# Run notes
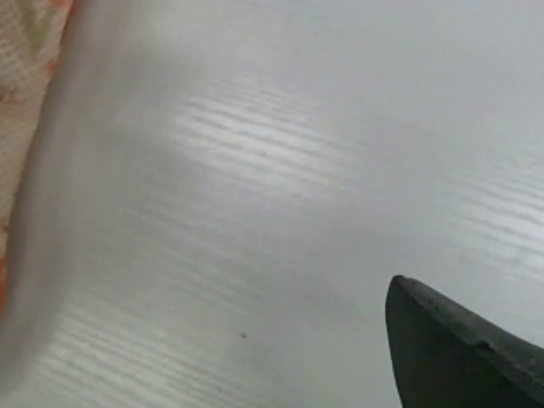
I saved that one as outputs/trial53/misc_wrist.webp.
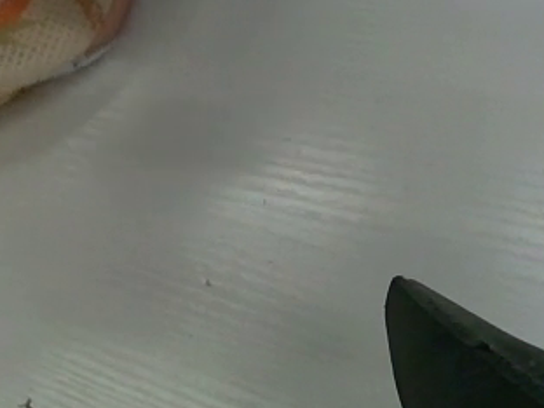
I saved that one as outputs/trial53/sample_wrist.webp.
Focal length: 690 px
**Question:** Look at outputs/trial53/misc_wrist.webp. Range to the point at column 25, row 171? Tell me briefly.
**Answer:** Close to 272 mm.

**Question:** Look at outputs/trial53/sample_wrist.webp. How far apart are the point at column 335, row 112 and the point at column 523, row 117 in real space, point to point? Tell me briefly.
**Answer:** I get 66 mm.

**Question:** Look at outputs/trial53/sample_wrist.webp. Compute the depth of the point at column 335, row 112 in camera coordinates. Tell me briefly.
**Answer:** 265 mm from the camera.

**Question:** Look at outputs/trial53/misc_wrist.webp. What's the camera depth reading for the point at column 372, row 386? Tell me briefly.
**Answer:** Around 245 mm.

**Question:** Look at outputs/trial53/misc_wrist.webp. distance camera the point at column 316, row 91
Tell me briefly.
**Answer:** Estimated at 257 mm.

